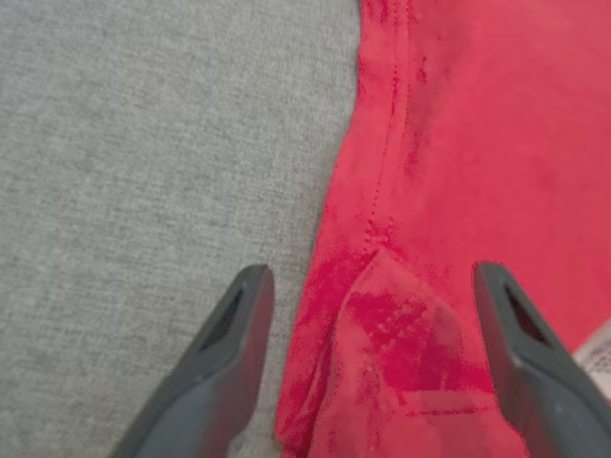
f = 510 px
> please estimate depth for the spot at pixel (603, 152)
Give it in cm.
16.7 cm
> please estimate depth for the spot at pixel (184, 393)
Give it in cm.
7.6 cm
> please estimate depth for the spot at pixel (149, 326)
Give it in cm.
12.1 cm
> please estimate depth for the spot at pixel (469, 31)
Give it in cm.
16.6 cm
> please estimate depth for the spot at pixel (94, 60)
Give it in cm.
15.3 cm
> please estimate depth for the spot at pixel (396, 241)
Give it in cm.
13.0 cm
